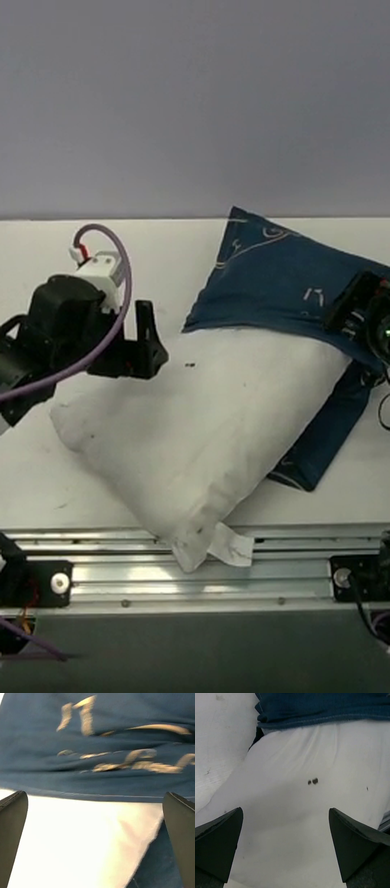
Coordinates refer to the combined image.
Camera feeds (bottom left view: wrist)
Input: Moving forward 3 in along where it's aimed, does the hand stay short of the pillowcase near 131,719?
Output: no
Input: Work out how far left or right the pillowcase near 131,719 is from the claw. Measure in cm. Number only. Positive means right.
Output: 3.1
